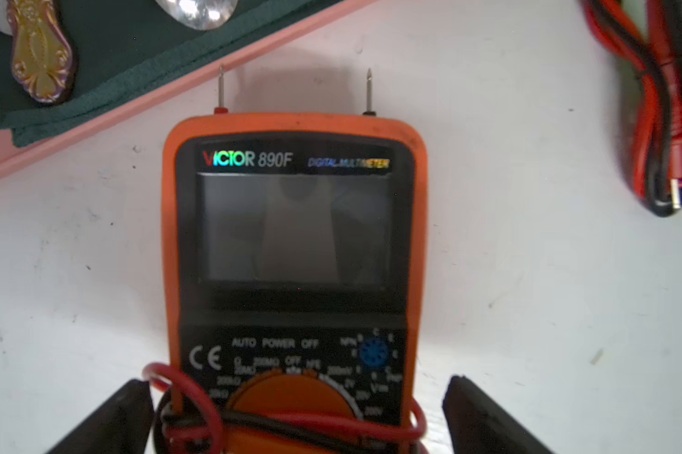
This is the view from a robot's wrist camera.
**In the gripper frame, how far must I translate up or down so I'm aligned with the dark green cloth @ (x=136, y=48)? Tell me briefly.**
0.088 m up.

**Which direction and how far sideways to align the fingertips with the dark green cloth? Tell me briefly.**
Roughly 0.067 m to the left.

**How far does the TCP still need to travel forward to reach the level of the orange multimeter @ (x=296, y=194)? Tell me briefly.**
Around 0.018 m to go.

**Would the jaws have to travel up or down in the wrist-cam image to be aimed directly at the orange multimeter? Answer in a sentence.**
Move the hand up.

**How far away along the pointing direction is the dark green cloth from the gripper fingertips? Answer in a sentence.**
The dark green cloth is 0.083 m ahead.

